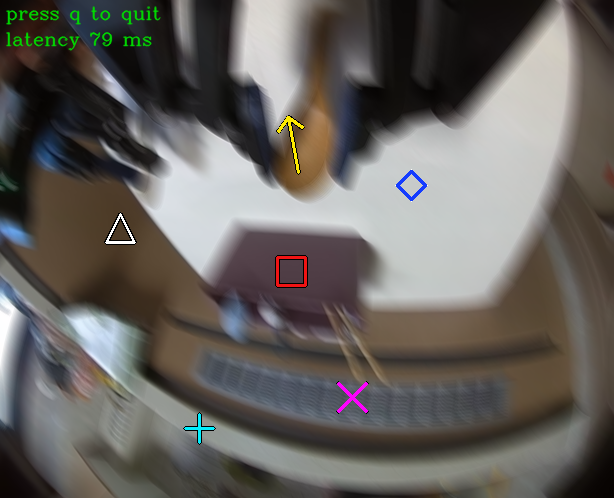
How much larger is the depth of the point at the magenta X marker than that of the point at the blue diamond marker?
I'd say 9.3 centimeters.

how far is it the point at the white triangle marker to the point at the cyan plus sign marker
Roughly 75.7 centimeters in a straight line.

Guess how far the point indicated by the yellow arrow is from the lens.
18.7 centimeters, roughly.

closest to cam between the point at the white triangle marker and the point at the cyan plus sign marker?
The point at the cyan plus sign marker is nearer.

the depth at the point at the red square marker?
Somewhere near 25.2 centimeters.

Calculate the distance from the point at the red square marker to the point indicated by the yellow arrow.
About 15.5 centimeters apart.

